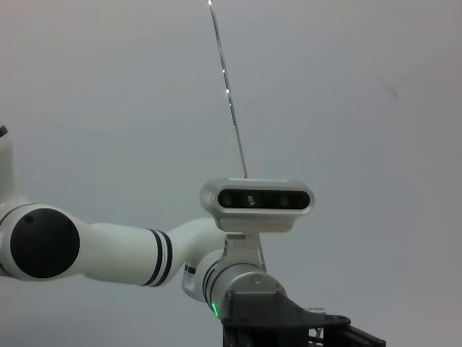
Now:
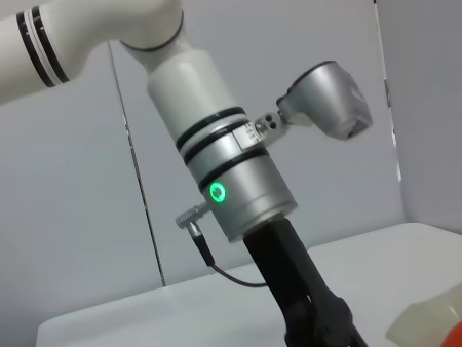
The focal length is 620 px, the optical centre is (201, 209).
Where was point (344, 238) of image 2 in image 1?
out of view
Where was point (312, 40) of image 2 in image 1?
[447, 160]
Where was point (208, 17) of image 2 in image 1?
[341, 140]
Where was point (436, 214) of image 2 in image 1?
out of view
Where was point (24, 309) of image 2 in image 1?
out of view
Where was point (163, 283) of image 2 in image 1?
out of view
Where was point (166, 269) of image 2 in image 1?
out of view
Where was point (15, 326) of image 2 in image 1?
out of view
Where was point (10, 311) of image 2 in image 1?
out of view
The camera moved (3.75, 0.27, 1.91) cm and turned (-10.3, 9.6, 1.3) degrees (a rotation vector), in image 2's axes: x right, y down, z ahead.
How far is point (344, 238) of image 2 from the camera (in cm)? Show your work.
Match in image 1: out of view, so can't triangulate
Estimated depth ≈ 101.5 cm
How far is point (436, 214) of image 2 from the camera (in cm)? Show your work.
Match in image 1: out of view, so can't triangulate
Estimated depth ≈ 94.9 cm
